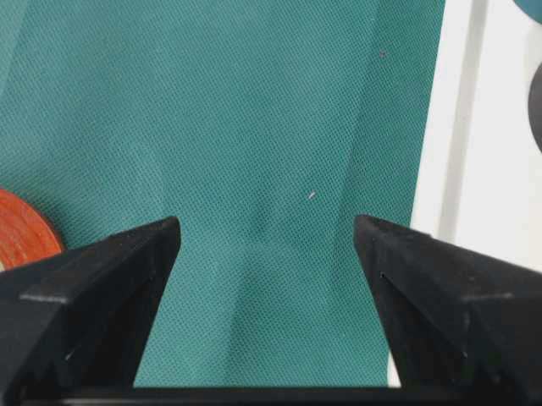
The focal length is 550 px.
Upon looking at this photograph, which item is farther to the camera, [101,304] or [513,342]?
[101,304]

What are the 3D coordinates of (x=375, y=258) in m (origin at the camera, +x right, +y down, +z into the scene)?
(0.027, 0.012, 0.137)

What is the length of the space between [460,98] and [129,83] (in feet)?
0.48

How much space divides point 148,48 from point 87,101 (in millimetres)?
33

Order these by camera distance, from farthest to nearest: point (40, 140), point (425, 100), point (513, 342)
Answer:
point (425, 100)
point (40, 140)
point (513, 342)

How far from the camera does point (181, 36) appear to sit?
22.4cm

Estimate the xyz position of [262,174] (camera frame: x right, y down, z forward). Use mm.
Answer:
(-2, -15, 228)

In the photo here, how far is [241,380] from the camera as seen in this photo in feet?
0.72

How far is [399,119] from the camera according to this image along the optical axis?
24.4cm

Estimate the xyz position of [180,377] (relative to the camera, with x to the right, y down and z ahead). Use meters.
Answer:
(-0.034, 0.065, 0.214)

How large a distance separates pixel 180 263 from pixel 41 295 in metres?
0.13

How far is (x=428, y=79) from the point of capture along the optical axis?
24.9cm

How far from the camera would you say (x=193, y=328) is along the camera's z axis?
0.711ft

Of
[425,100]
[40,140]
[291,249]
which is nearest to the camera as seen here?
[40,140]

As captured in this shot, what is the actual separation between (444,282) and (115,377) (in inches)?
2.76

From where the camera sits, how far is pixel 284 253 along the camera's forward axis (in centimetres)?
22.7

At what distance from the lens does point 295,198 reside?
230 mm

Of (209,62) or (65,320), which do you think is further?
(209,62)

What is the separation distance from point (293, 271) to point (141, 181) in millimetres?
71

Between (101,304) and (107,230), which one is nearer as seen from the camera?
(101,304)

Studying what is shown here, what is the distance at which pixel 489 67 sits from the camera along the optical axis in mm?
254

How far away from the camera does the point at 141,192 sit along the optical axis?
0.707 ft

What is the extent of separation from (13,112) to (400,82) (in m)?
0.16
